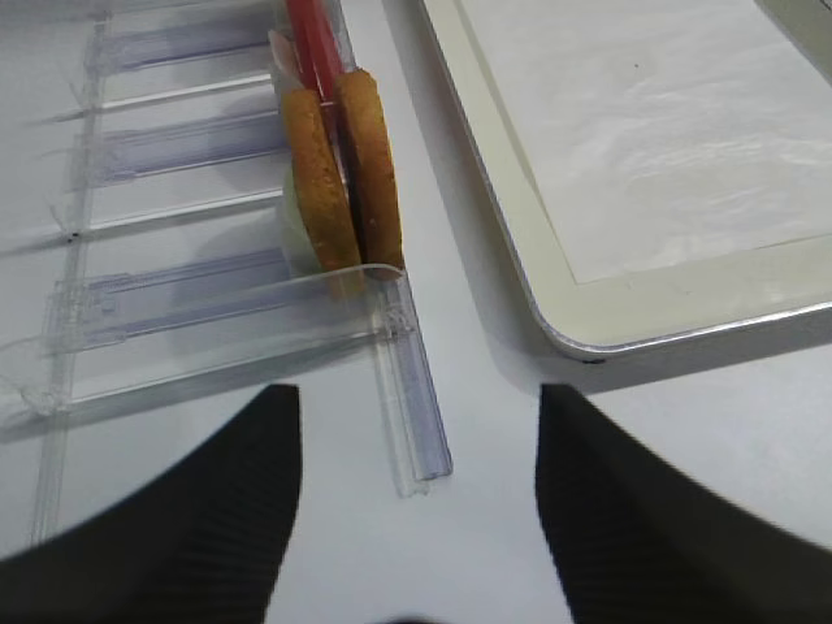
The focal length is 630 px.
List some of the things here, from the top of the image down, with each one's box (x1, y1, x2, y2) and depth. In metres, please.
white paper sheet: [463, 0, 832, 283]; 0.385 m
clear acrylic rack: [0, 0, 452, 542]; 0.412 m
beige tray: [422, 0, 832, 360]; 0.316 m
red plastic object: [286, 0, 344, 101]; 0.329 m

